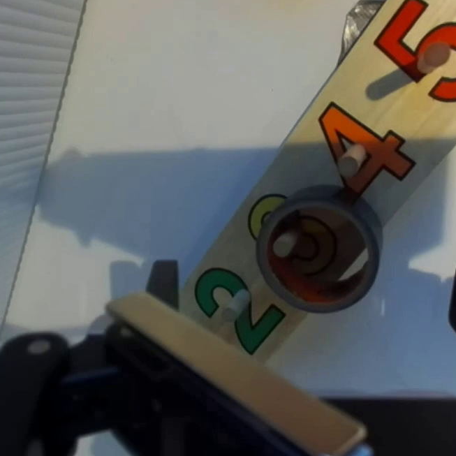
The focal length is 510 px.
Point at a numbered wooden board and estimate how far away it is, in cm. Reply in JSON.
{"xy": [387, 107], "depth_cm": 19.8}
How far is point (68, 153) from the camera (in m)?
0.267
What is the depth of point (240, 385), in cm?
8.5
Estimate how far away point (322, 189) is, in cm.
20.9
